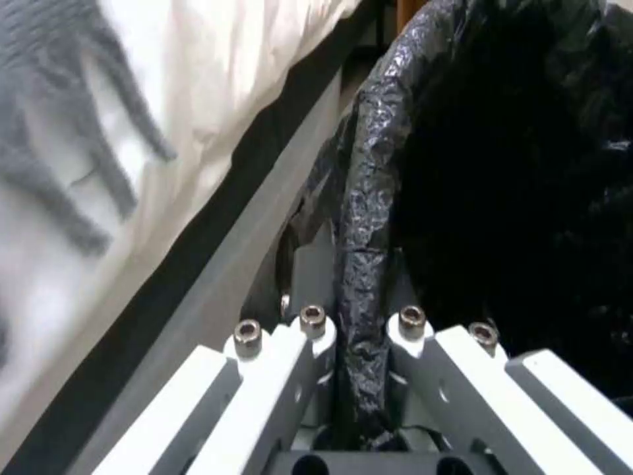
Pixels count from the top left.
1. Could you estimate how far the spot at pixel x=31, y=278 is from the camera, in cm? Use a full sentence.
The depth of the spot at pixel x=31, y=278 is 19.6 cm.
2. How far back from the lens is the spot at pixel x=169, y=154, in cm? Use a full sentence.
In camera coordinates, the spot at pixel x=169, y=154 has a depth of 28.0 cm.
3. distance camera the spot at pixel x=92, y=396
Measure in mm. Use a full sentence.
The distance between the lens and the spot at pixel x=92, y=396 is 304 mm.
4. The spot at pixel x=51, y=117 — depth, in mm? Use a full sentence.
The spot at pixel x=51, y=117 lies at roughly 204 mm from the camera.
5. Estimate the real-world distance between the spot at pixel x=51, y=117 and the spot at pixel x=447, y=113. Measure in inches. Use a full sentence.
The spot at pixel x=51, y=117 and the spot at pixel x=447, y=113 sit about 9.5 in from each other.
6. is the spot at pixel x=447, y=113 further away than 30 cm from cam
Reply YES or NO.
NO
